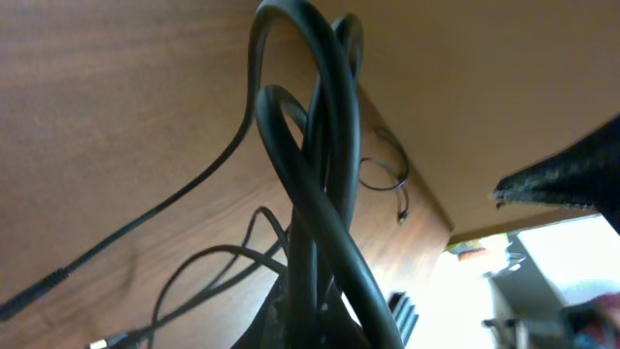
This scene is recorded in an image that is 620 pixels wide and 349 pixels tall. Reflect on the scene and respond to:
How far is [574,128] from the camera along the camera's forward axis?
0.64 metres

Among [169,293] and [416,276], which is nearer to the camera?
[169,293]

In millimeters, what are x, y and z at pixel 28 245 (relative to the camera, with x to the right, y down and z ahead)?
(-297, 74, 328)

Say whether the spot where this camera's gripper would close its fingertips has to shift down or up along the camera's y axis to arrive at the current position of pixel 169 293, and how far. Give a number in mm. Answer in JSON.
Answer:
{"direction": "down", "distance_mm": 114}

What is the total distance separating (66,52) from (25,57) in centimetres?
4.6

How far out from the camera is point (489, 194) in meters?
0.80

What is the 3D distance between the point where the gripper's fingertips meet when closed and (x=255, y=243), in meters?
0.41

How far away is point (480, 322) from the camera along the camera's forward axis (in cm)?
224.8

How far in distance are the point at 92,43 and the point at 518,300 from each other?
3123 millimetres

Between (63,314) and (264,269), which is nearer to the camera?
(63,314)

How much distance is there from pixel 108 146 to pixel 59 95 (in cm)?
8.8

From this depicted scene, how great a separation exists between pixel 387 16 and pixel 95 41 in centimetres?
63.2

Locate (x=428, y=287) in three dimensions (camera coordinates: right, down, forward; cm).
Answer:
(26.7, 25.5, 71.0)

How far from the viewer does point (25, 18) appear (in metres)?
0.41

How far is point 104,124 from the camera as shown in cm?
42.2

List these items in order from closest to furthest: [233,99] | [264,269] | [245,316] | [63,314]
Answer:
[63,314]
[245,316]
[264,269]
[233,99]

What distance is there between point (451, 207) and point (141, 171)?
76.8cm

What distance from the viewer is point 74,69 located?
0.43 meters

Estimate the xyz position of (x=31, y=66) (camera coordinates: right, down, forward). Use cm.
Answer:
(-35.5, -13.8, 39.6)

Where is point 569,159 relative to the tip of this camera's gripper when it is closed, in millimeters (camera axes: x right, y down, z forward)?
(131, -42, 61)

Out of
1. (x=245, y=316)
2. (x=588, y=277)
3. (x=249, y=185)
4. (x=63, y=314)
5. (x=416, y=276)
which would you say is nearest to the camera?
(x=63, y=314)

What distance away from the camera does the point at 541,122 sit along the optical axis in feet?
2.21

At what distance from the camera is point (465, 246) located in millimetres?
2343

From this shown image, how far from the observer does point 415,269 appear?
0.71 m

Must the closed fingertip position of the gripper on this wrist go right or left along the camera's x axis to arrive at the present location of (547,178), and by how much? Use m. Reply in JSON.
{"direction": "right", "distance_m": 0.132}

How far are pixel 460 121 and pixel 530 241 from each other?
207.8 cm

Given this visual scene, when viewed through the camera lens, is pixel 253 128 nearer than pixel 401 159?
Yes
